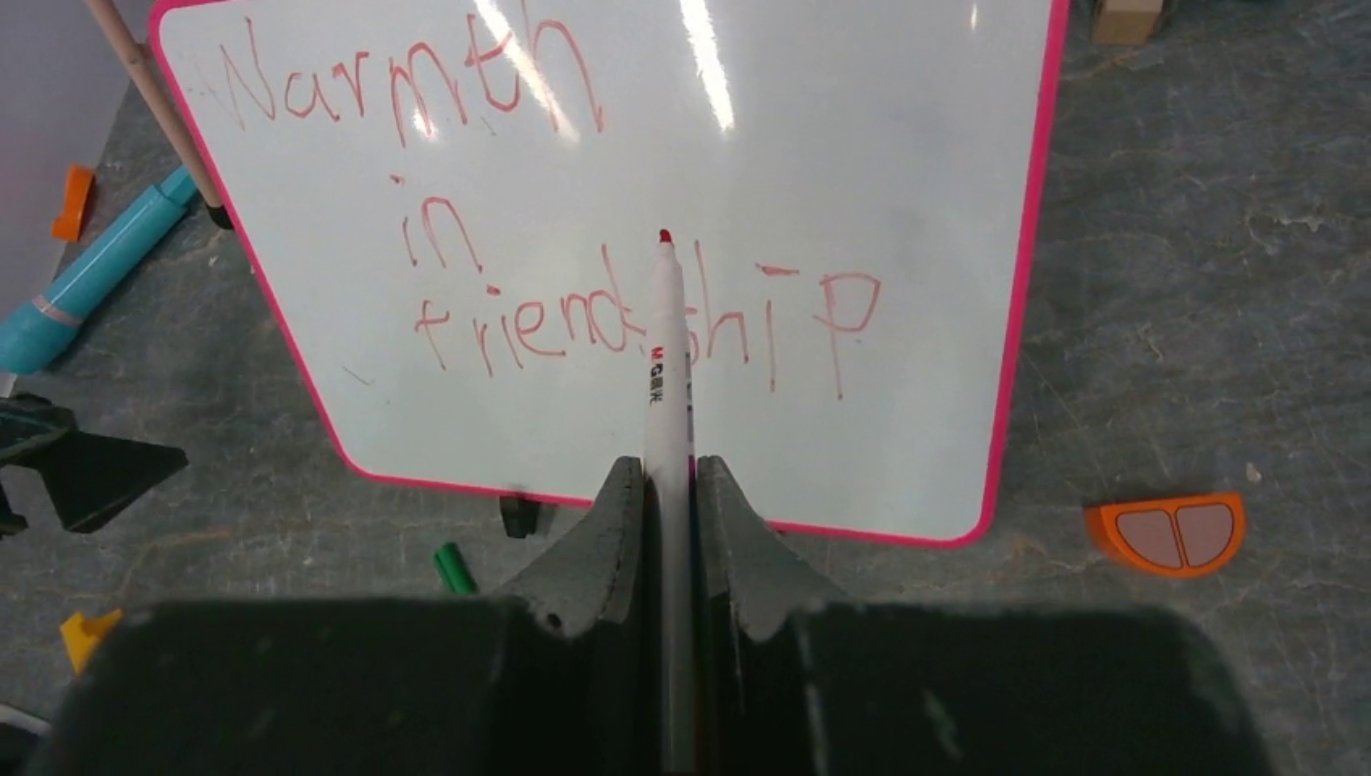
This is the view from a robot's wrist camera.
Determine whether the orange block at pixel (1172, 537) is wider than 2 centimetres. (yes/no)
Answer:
yes
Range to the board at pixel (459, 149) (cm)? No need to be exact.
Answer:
33 centimetres or so.
